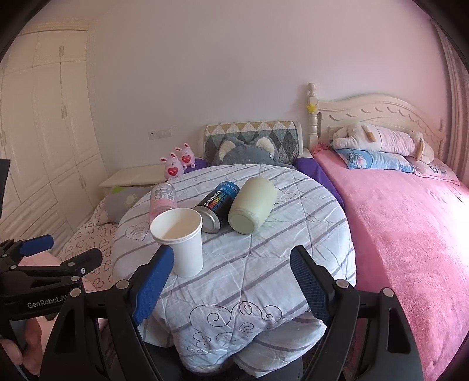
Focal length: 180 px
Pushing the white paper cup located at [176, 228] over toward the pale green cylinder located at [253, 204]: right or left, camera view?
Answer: right
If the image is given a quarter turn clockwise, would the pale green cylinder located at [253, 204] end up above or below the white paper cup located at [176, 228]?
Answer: below
